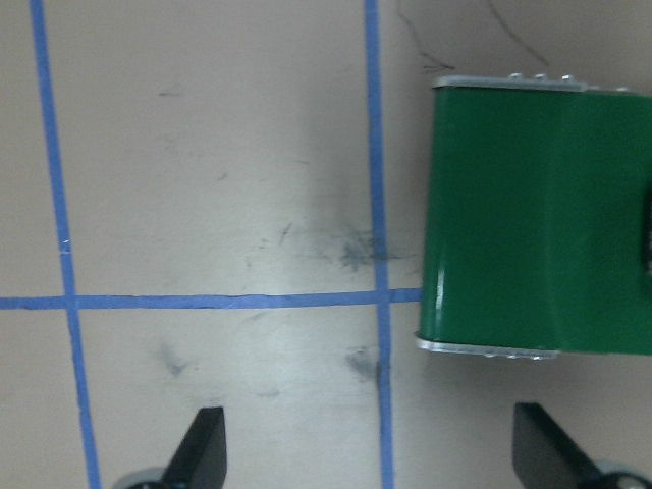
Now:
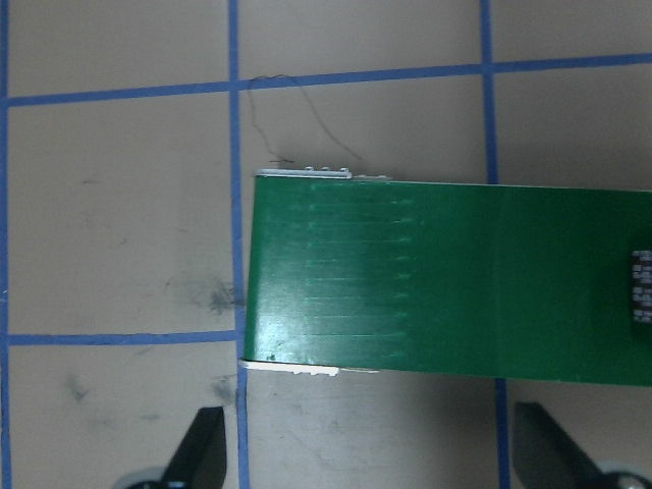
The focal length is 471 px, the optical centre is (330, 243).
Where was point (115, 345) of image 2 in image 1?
[219, 309]
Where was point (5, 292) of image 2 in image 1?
[67, 242]
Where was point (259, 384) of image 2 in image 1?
[407, 357]
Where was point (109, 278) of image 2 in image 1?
[207, 225]
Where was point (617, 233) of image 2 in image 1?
out of view
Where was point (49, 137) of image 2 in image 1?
[110, 30]
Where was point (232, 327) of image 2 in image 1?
[372, 287]
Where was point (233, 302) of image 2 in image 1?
[373, 255]
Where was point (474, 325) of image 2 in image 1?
out of view
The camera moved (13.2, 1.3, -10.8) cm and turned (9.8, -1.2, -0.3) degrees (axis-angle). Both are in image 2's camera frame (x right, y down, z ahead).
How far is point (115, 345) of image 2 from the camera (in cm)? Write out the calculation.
Same point in image 1: (219, 309)
Lens distortion: small
Corrected for the turn = (219, 309) rotated by (-9.8, 1.2, 0.3) degrees = (225, 393)
Parallax in x = 225 - 115 = 110 px
Pixels from centre = 225 - 330 = -105 px
Depth = (focal length * move right - pixels from centre * move ahead) / parallax = (471 * 13.2 - (-105) * (-10.8)) / 110 = (6217.2 - 1134) / 110 = 5083.2 / 110 = 46.2 cm
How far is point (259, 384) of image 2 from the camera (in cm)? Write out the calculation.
Same point in image 1: (407, 357)
Lens distortion: small
Corrected for the turn = (407, 357) rotated by (-9.8, 1.2, 0.3) degrees = (421, 448)
Parallax in x = 421 - 259 = 162 px
Pixels from centre = 421 - 330 = 91 px
Depth = (focal length * move right - pixels from centre * move ahead) / parallax = (471 * 13.2 - 91 * (-10.8)) / 162 = (6217.2 - (-982.8)) / 162 = 7200 / 162 = 44.4 cm
